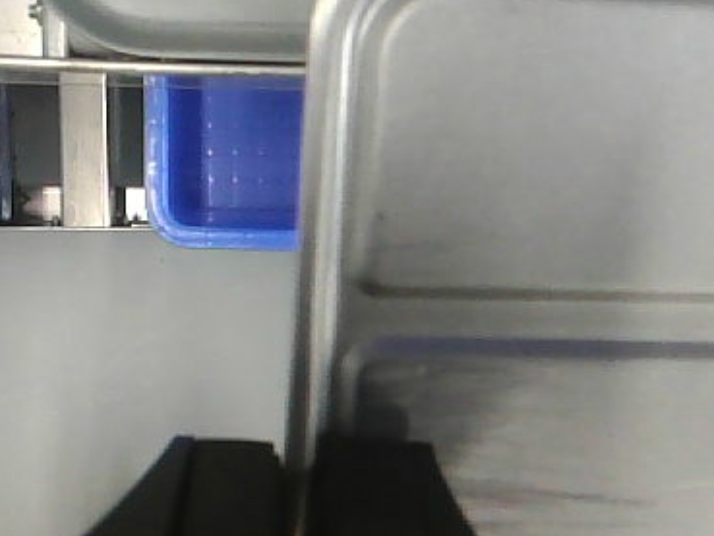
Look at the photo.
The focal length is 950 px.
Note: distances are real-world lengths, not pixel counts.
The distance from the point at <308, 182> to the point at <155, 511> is 45 mm.
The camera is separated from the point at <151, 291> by 1003 mm.
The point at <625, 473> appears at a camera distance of 136 mm.
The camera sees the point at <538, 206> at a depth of 126 mm.
